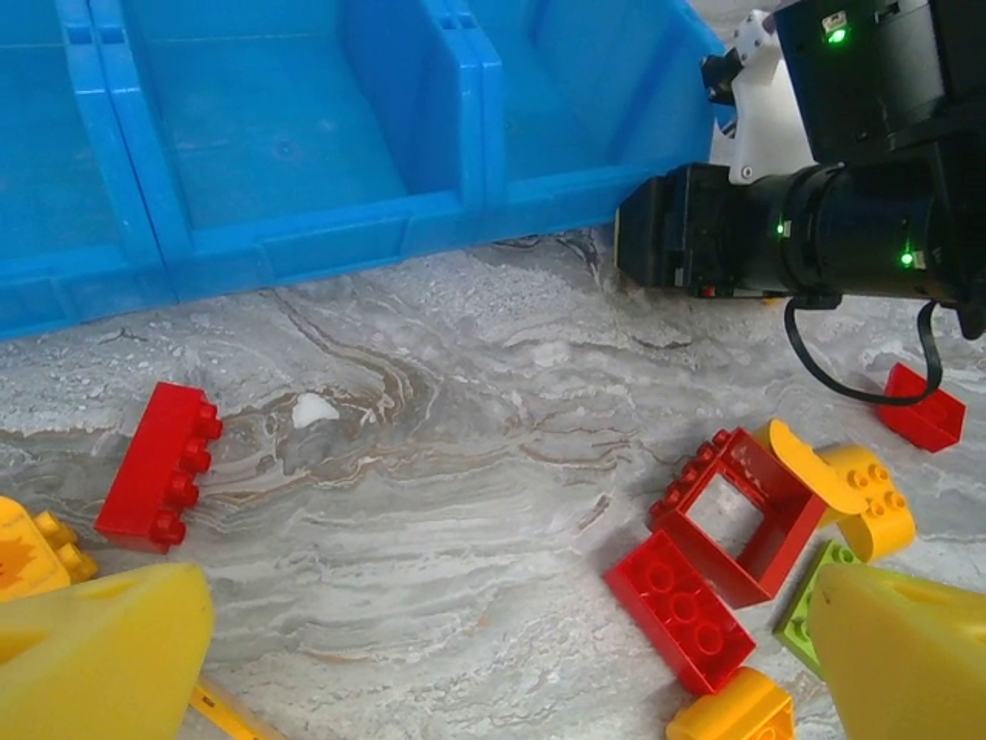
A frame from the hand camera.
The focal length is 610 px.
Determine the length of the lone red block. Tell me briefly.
Approximately 6 cm.
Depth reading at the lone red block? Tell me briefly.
It's roughly 24 cm from the lens.
